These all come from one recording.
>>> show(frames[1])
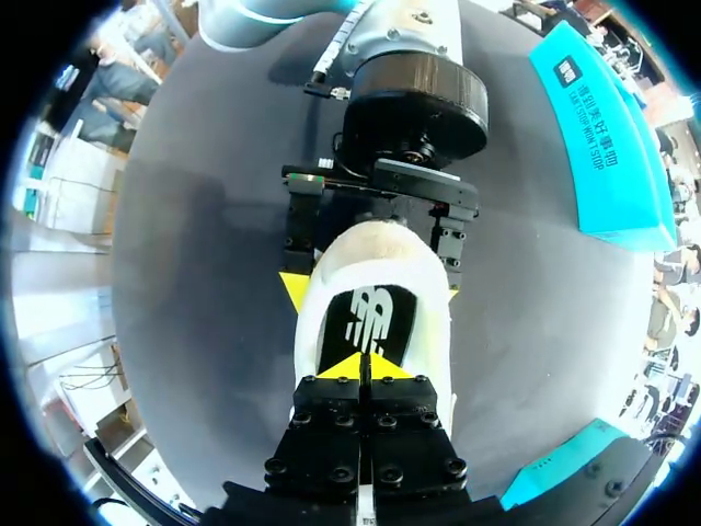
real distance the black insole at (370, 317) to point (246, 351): 12.4 cm
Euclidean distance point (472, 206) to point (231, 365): 24.7 cm
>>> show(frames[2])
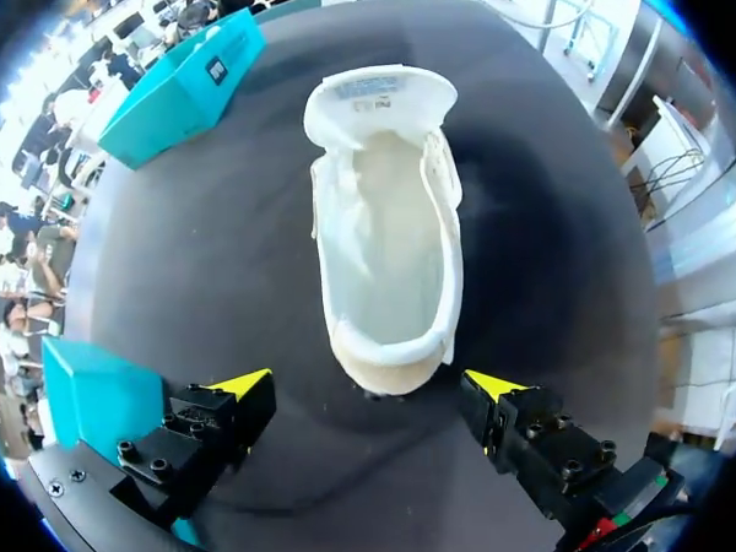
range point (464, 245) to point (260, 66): 55.3 cm
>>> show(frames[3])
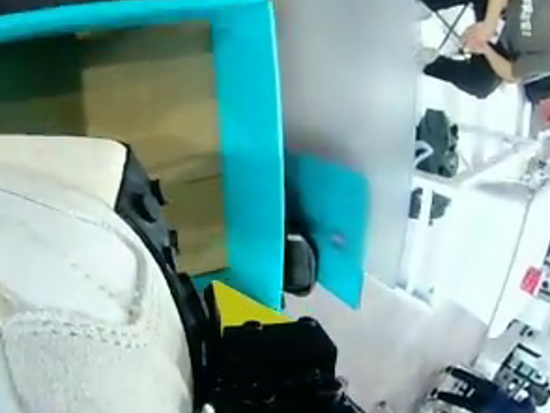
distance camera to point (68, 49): 36.1 cm
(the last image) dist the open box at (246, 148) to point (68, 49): 23.4 cm
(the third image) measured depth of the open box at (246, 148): 45.5 cm
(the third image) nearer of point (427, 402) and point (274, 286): Point (274, 286)
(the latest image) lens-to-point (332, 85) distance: 91.9 cm
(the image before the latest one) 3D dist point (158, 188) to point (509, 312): 55.0 cm
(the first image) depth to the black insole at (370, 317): 15.3 cm
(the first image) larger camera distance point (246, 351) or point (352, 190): Point (246, 351)
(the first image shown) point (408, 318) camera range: 15.0 cm
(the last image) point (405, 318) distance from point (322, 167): 201.2 cm
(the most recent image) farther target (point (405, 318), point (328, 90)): Point (405, 318)
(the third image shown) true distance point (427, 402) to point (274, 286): 453.9 cm
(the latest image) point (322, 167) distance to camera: 109.9 cm
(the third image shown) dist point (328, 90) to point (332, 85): 2.4 cm
